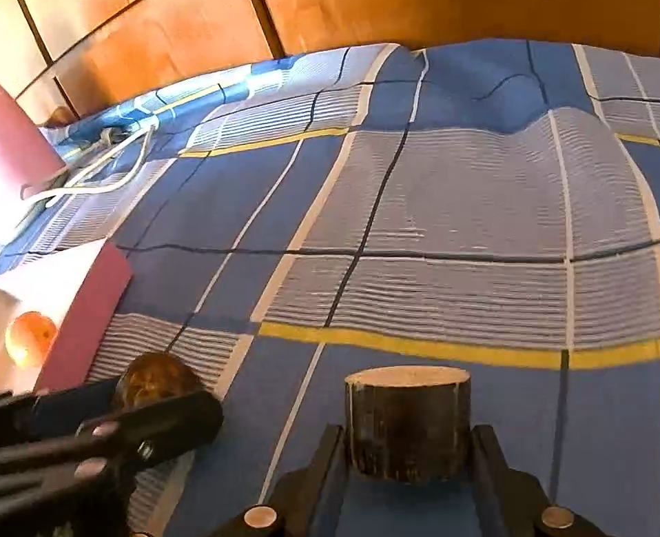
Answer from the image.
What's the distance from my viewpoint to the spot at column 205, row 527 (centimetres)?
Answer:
Maybe 12 centimetres.
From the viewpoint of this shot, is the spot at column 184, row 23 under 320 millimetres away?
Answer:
no
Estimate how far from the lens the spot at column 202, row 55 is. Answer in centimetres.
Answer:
It's 43 centimetres away.
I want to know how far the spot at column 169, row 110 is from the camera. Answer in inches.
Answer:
I'd say 19 inches.
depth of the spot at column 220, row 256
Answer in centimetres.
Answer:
That's 23 centimetres.
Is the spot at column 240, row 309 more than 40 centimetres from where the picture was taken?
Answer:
no
